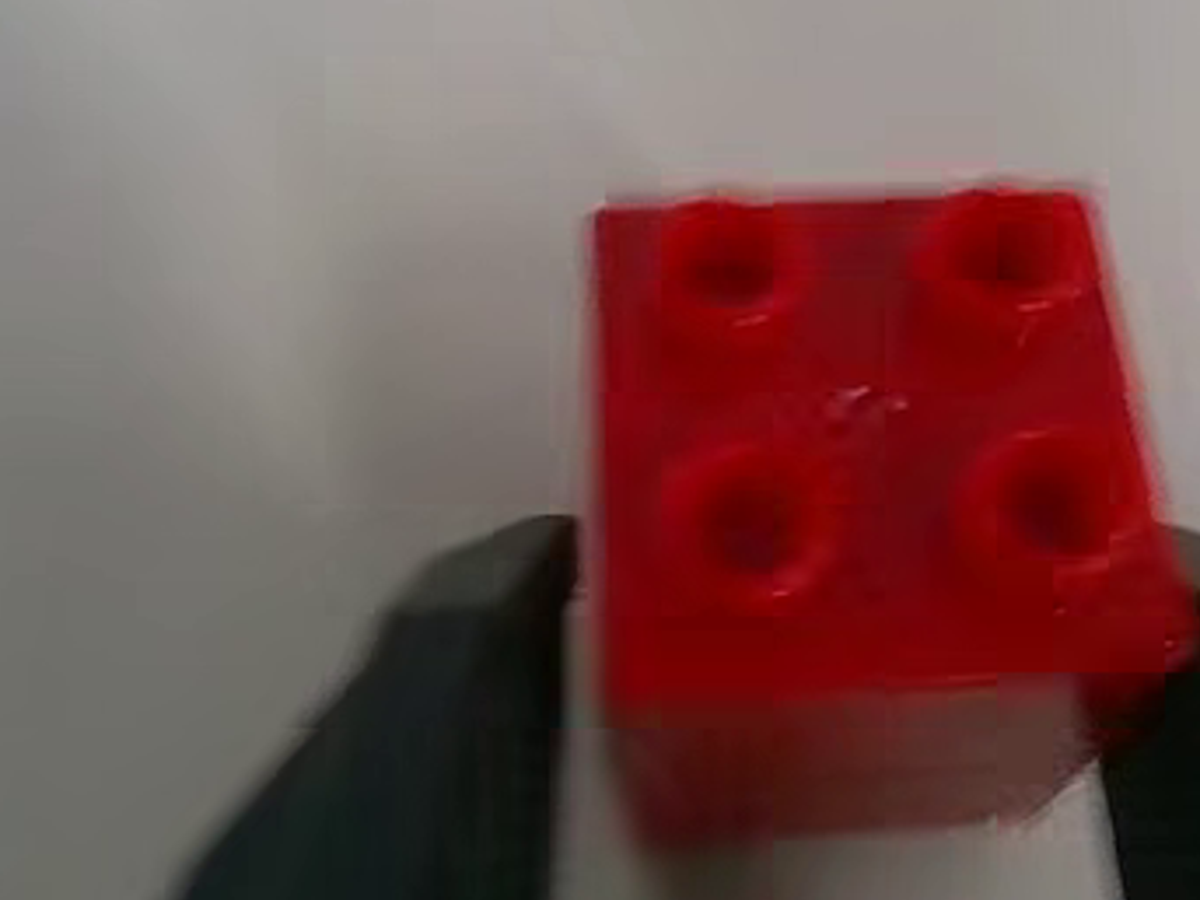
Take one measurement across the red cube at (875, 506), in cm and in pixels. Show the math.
Real span ≈ 3.2 cm
Opposite edges: (585, 530), (1153, 484)
Span in pixels = √((1153 − 585)² + (530 − 484)²) = 570 px
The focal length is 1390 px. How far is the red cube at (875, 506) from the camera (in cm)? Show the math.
Depth = focal length × real span ÷ span in pixels = 1390 × 3.2 ÷ 570 = 7.8 cm
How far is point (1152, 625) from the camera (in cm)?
7.6
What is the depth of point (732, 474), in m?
0.08
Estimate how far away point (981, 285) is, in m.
0.08
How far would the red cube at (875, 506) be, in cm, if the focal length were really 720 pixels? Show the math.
Depth = focal length × real span ÷ span in pixels = 720 × 3.2 ÷ 570 = 4.0 cm
